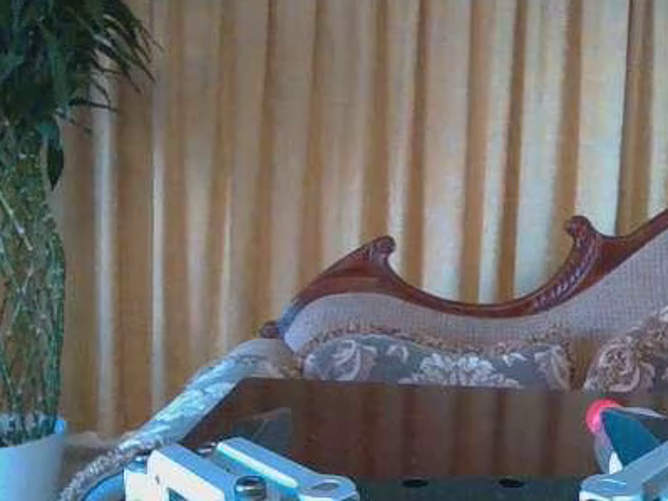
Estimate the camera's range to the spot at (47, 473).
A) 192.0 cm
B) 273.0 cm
A
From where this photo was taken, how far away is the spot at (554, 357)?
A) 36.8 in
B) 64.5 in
B
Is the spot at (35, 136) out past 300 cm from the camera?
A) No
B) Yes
A
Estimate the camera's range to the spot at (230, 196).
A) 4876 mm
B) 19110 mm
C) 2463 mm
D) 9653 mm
C
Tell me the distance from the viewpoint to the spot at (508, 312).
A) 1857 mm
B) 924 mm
A
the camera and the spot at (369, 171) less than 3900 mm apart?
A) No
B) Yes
B
